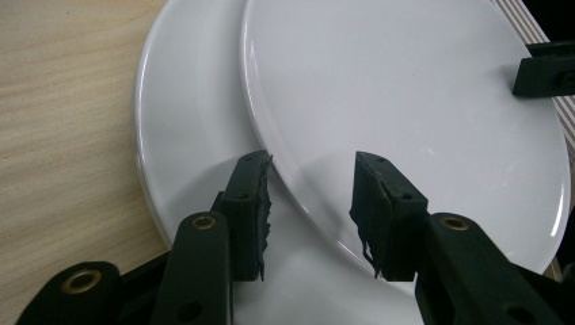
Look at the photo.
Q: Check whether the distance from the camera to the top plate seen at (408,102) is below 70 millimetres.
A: no
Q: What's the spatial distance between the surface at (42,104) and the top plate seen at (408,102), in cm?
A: 17.1
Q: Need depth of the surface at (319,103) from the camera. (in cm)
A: 12.8
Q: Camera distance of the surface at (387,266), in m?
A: 0.076
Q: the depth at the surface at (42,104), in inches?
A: 4.0
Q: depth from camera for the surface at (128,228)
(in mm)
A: 99
